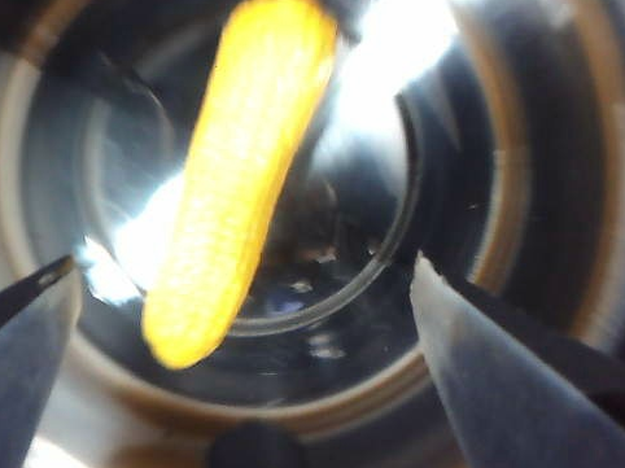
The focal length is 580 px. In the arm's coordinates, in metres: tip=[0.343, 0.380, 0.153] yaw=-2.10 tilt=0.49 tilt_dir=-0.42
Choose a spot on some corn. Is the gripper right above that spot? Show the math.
Corn: pixel (239, 174)
Spot straight below the gripper: (254, 259)
Gap right in the picture: about -0.005 m
Gap up in the picture: about 0.026 m
Picture right, in the arm's axes = (cos(yaw), sin(yaw)) = (cos(-2.10), sin(-2.10)) = (-0.505, -0.863)
Picture up, in the arm's axes = (-sin(yaw), cos(yaw)) = (0.863, -0.505)
Move = gap right * picture right + gap up * picture up = -0.005 * (-0.505, -0.863) + 0.026 * (0.863, -0.505) = (0.025, -0.009) m
Target = tip + move = (0.343, 0.380) + (0.025, -0.009) = (0.368, 0.371) m
Distance to move = sqrt(0.025^2 + (-0.009)^2) = 0.027 m
Lined up (within 0.02 m)? 0.027 >= 0.02, so no
